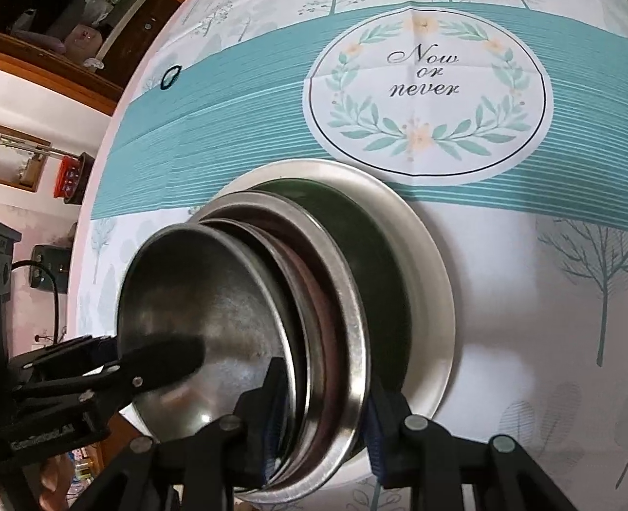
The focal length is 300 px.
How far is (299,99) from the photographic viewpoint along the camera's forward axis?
0.23 m

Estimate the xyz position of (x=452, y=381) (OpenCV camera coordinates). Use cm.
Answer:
(7.8, 6.9, 14.3)

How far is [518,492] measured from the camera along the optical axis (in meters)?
0.04

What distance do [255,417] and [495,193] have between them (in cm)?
17.0

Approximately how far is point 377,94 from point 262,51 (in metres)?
0.17

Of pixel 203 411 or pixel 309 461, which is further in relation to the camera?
pixel 203 411

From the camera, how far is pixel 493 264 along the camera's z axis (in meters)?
0.15

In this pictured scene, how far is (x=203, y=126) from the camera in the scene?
0.28m

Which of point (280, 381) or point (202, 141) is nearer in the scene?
point (280, 381)

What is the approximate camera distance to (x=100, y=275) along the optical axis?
33.6 centimetres

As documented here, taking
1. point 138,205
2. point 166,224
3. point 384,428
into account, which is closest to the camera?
point 384,428

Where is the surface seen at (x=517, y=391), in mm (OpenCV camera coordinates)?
(114, 73, 125)

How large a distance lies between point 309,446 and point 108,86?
143.2 cm

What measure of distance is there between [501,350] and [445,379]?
0.125 feet

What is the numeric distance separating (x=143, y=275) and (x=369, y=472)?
16.7 centimetres

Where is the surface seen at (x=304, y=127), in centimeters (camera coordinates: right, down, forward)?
(-0.7, -10.1, 22.0)

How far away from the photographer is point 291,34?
0.26 meters

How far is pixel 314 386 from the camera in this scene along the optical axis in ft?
0.32

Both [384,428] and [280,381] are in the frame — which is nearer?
[384,428]

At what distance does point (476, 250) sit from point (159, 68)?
0.55 m

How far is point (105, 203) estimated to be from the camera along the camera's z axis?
36.7 centimetres

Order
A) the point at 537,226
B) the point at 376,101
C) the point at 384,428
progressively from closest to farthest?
the point at 384,428 → the point at 537,226 → the point at 376,101

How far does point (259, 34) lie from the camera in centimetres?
28.4
